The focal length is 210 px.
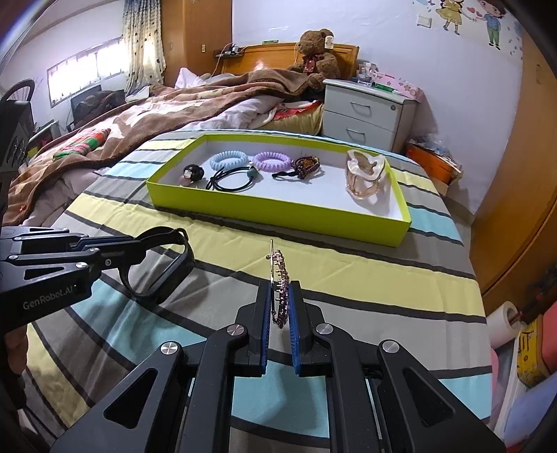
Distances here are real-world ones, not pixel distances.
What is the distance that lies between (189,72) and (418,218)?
7.247 feet

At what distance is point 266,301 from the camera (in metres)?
0.097

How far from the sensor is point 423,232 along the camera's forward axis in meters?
0.203

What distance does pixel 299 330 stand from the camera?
0.076 metres

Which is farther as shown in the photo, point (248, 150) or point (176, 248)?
point (248, 150)

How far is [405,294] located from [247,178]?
21.6cm

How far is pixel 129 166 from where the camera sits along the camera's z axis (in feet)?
1.023

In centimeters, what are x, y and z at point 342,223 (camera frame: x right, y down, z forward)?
(5.7, -0.9, 18.1)

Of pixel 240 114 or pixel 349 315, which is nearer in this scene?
pixel 349 315

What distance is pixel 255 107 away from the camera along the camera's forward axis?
2.506 ft

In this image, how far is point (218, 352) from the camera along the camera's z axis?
2.47 inches

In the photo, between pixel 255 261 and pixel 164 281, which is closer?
pixel 164 281

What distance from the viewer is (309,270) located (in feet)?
0.559

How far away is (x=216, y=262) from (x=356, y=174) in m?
0.165

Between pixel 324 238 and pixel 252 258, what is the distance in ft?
0.223

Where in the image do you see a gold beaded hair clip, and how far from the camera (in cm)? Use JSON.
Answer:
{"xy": [278, 275], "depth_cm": 13.6}

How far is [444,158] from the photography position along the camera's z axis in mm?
866

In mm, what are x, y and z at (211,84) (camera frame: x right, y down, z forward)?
(-450, -1021, 1153)
